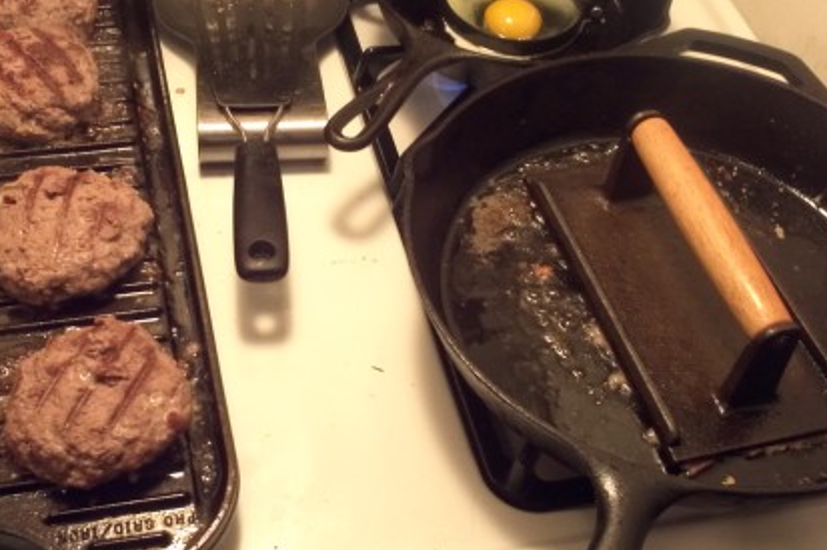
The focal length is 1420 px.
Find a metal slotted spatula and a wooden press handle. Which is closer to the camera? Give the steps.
Metal slotted spatula: at (253, 63), depth ≈ 91.5 cm
Wooden press handle: at (709, 229), depth ≈ 75.5 cm
Depths: 75.5 < 91.5
Answer: wooden press handle
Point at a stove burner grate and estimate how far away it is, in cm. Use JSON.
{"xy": [481, 427], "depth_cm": 77.7}
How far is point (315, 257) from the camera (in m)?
0.857
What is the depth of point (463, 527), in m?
0.752
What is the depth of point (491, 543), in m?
0.747
